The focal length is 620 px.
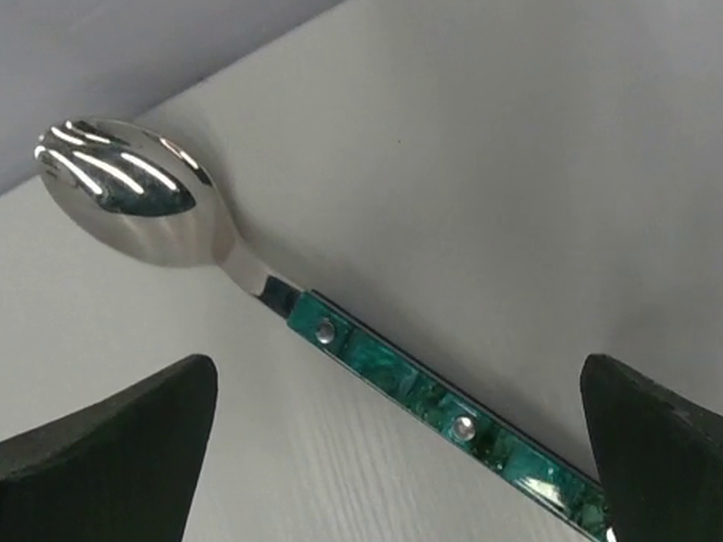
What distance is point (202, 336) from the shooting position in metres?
0.205

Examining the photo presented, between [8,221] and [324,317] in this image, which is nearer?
[324,317]

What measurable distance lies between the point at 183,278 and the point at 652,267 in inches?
5.60

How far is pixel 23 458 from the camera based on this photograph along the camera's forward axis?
88mm

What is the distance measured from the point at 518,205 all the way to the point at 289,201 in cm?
6.8

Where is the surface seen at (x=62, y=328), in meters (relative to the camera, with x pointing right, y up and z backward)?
(-0.108, -0.021, -0.235)

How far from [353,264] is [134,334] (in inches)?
3.48

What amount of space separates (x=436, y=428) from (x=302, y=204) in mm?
75

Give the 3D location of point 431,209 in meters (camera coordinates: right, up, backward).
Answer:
(0.019, 0.017, -0.167)

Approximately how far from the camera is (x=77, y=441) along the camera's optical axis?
9.5cm

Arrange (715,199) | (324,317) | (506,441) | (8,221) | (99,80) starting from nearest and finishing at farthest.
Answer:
1. (715,199)
2. (506,441)
3. (324,317)
4. (99,80)
5. (8,221)

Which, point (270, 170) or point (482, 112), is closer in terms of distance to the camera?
point (482, 112)

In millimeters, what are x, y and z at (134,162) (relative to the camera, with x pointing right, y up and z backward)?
(-65, 31, -185)

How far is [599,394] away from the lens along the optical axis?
0.135 metres

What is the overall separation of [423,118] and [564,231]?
0.048 meters

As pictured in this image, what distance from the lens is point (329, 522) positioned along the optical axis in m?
0.190

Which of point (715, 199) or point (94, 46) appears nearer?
point (715, 199)

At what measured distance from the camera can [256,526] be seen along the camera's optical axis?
20.3 centimetres

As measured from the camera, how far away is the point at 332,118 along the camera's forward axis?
0.585 feet

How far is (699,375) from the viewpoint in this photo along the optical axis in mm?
140

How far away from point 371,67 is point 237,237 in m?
0.065

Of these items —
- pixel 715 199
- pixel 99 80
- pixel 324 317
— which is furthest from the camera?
pixel 99 80

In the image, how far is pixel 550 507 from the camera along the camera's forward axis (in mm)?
153
